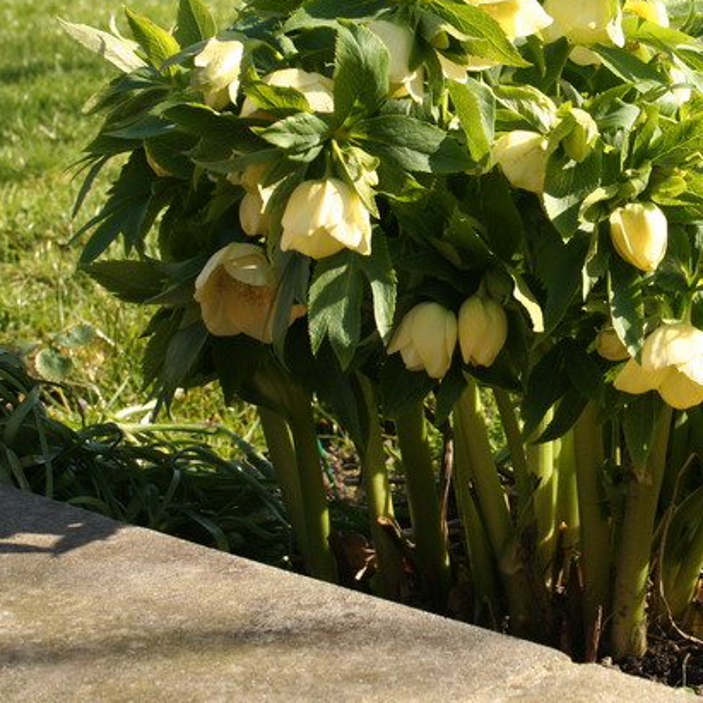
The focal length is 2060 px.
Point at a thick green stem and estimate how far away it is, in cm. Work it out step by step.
Location: (638, 544)
Opposite edges: (621, 655), (661, 407)
Span in the image = √((661 − 621)² + (655 − 407)²) = 251 px
Physical span ≈ 15.4 cm
Distance from the camera = focal length × physical span ÷ span in the image = 2060 × 15.4 ÷ 251 = 126.4 cm
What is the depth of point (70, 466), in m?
1.480
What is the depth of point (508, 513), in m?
1.323
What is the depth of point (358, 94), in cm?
108.9
